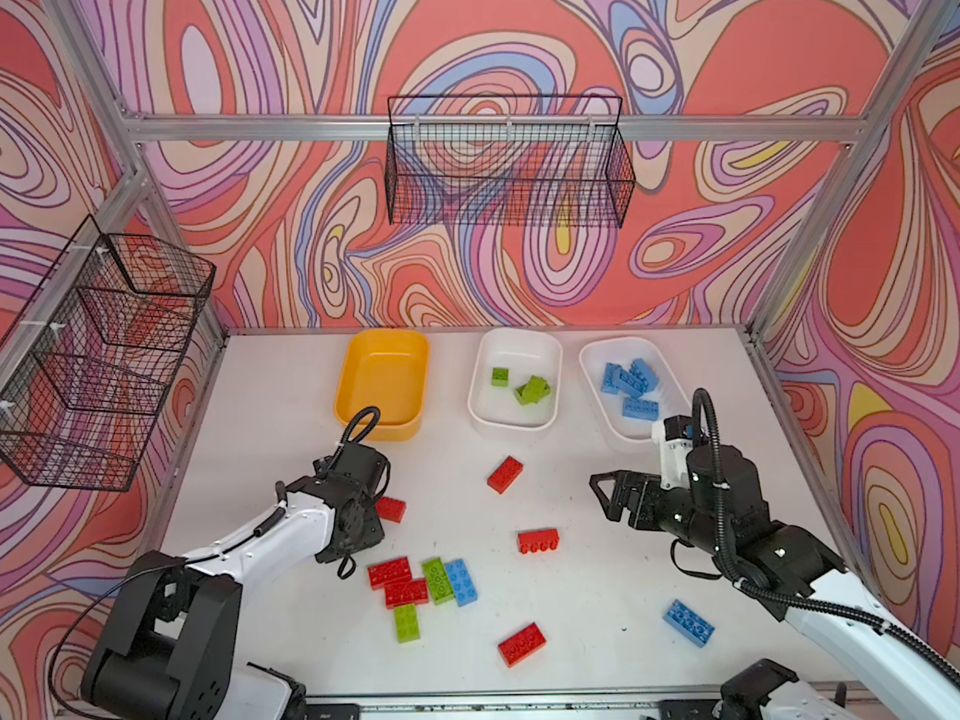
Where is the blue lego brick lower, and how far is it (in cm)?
(636, 383), 111.6 cm
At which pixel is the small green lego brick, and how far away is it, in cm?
(537, 388), 108.9 cm
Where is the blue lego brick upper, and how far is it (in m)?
(614, 378), 1.114 m
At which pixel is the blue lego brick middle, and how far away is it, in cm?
(638, 409), 108.5 cm
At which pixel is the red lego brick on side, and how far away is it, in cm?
(528, 541), 90.0 cm
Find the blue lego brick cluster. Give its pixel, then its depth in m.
(460, 573), 0.875 m
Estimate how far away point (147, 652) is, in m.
0.447
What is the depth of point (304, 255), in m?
1.145
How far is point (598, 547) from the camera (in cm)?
91.9
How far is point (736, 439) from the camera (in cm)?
106.9
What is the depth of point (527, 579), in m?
0.889
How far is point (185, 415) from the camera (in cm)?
114.9
